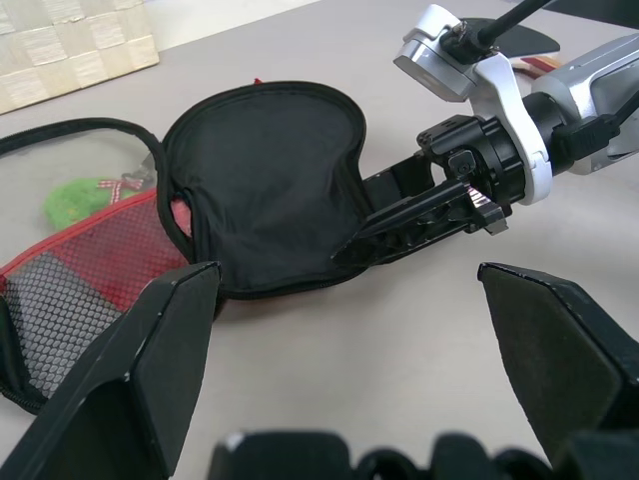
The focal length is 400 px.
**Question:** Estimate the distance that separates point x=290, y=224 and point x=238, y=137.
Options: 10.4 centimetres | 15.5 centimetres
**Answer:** 10.4 centimetres

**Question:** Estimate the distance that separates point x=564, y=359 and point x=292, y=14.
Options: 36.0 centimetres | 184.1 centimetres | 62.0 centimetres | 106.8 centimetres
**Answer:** 62.0 centimetres

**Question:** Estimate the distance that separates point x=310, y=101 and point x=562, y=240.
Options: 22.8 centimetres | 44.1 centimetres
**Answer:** 22.8 centimetres

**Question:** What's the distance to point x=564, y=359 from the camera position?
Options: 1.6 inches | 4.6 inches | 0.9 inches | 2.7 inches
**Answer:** 2.7 inches

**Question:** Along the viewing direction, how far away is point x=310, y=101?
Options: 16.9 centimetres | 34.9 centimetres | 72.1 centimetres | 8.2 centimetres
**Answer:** 34.9 centimetres

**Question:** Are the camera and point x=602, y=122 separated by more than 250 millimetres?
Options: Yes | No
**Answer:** No

